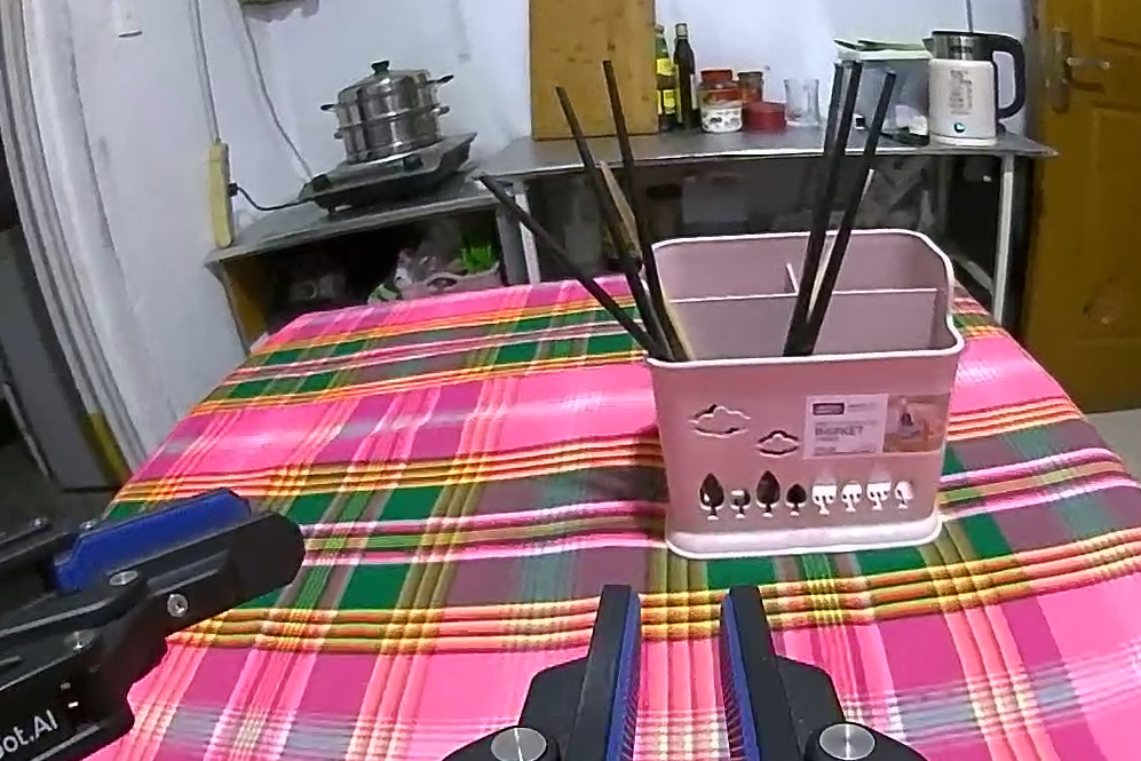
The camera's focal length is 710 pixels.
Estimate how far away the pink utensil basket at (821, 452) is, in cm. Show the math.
Actual size ≈ 13.9 cm
Edges: (654, 400), (952, 385)
Apparent size = √((952 - 654)² + (400 - 385)²) = 298 px
Depth = focal length · actual size / apparent size = 710 · 13.9 / 298 = 33.1 cm
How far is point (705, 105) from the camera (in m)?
1.557
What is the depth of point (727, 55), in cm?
157.4
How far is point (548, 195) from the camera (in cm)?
157.3
